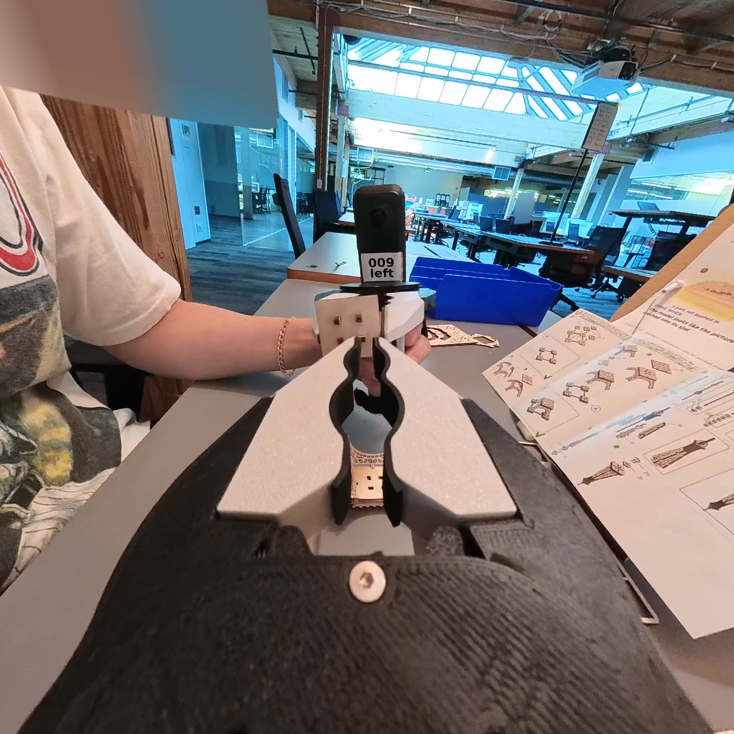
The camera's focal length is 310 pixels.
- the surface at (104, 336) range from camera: 13.1 in
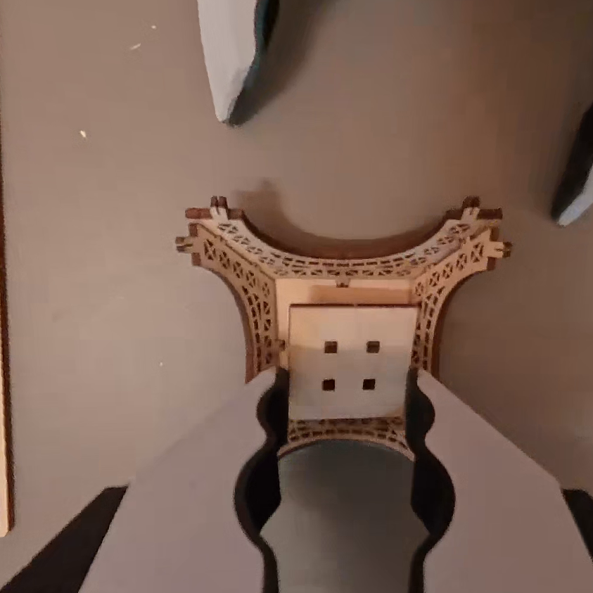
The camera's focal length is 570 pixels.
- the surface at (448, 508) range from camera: 3.3 in
